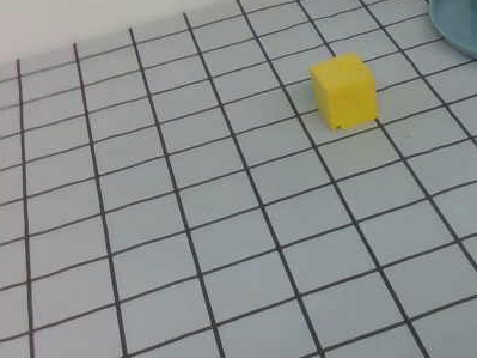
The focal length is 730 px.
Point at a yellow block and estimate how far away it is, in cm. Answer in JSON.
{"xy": [343, 82], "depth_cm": 47.6}
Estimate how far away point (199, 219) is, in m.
0.450
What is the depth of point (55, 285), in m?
0.424
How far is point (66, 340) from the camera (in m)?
0.394
